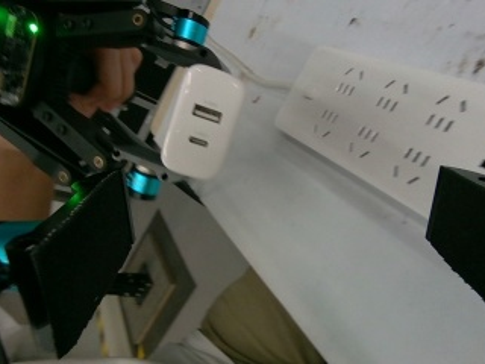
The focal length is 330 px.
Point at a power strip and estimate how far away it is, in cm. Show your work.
Pixel: (411, 129)
Edges: (412, 210), (441, 76)
Size in pixels = √((441 - 412)² + (210 - 76)²) = 137 px
True size ≈ 9.1 cm
Depth = focal length · true size / size in pixels = 330 · 9.1 / 137 = 21.9 cm
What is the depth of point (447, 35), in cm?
25.0
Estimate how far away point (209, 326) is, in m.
0.506
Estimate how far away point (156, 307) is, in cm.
166.1
